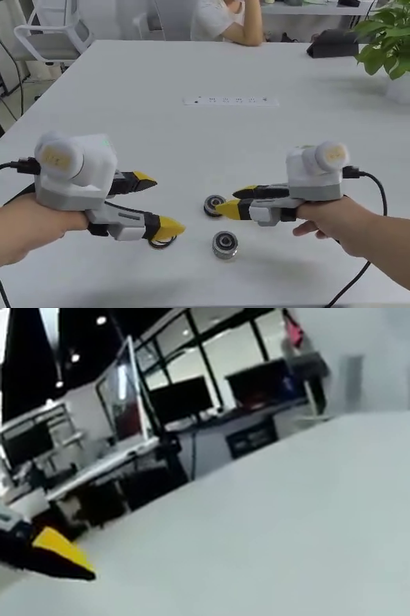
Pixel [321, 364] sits 2.34 m from the camera.
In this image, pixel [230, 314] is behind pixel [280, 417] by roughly 1.35 m.
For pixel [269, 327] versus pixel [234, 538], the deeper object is pixel [269, 327].
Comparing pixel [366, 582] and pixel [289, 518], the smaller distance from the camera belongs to pixel [366, 582].
